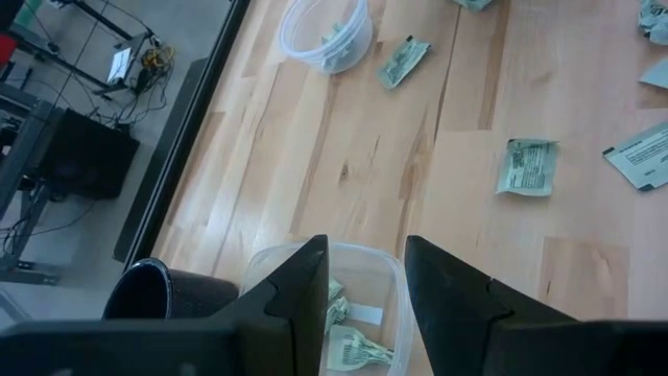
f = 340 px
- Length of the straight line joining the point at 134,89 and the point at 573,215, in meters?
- That's roughly 3.38 m.
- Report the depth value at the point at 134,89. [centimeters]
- It's about 288 cm away.
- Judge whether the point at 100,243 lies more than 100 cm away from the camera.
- Yep
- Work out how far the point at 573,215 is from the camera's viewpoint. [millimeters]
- It's 216 mm away.
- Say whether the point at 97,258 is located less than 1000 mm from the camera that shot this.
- Nope
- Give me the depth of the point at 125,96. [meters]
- The depth is 2.94 m.
